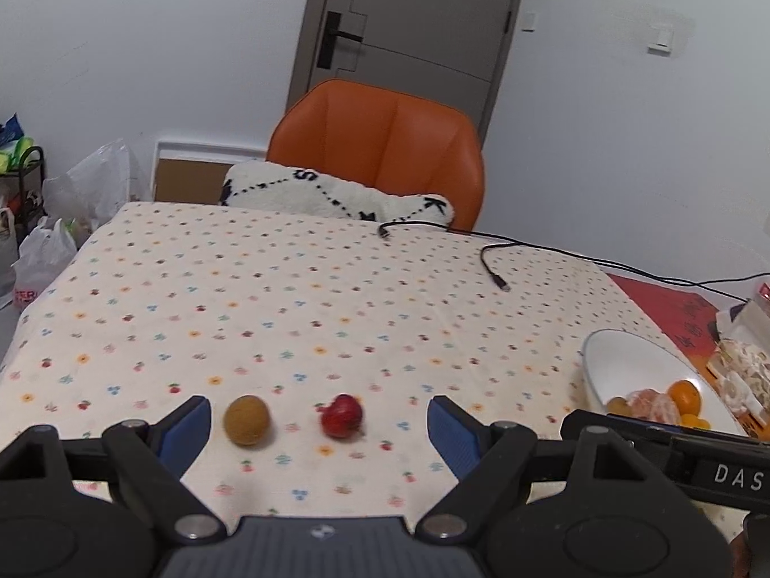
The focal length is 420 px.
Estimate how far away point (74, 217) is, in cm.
135.8
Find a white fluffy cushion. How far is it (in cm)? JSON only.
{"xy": [257, 185], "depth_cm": 82.5}
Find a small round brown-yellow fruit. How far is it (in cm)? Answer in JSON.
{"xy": [247, 419], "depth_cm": 21.3}
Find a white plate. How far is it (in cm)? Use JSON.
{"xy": [623, 362], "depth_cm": 32.8}
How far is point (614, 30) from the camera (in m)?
0.92
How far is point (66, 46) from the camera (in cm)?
121.0
